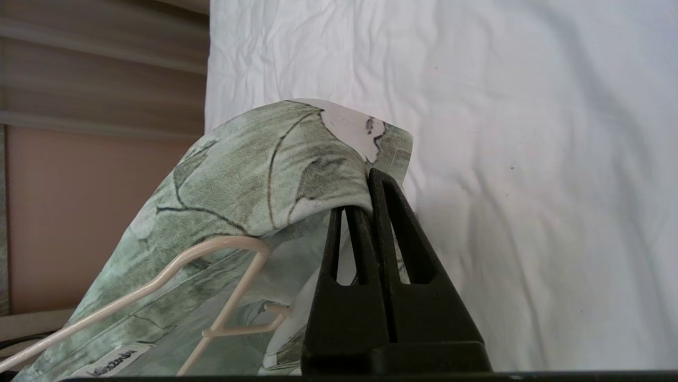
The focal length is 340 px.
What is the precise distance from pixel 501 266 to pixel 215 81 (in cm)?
76.3

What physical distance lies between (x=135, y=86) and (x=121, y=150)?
0.27 metres

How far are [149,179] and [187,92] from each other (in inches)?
16.56

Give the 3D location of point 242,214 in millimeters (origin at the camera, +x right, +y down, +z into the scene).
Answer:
(-37, 8, 129)

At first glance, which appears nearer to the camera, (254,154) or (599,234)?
(254,154)

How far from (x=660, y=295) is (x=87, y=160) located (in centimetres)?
162.4

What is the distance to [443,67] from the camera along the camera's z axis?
294 millimetres

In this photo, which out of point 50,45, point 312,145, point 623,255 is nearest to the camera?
point 312,145

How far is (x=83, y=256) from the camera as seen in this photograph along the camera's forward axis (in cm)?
134.5

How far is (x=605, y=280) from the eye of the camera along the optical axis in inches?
7.51

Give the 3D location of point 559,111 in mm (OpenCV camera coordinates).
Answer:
(138, -52, 215)

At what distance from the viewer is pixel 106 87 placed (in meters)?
1.32

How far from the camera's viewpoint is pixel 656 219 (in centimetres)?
17.7

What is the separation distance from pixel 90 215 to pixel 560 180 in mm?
1596

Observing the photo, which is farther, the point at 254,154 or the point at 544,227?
the point at 544,227

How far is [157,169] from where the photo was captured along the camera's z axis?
4.879ft

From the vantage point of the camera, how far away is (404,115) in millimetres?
331

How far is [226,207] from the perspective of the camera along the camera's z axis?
0.431ft

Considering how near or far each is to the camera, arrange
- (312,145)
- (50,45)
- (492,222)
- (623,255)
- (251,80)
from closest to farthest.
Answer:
(312,145) → (623,255) → (492,222) → (251,80) → (50,45)

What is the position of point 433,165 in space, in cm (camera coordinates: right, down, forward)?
(8.0, -2.4, 29.8)

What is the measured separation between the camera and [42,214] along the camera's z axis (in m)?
1.25

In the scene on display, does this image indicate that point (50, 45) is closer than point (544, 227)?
No

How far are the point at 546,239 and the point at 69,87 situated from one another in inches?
62.08
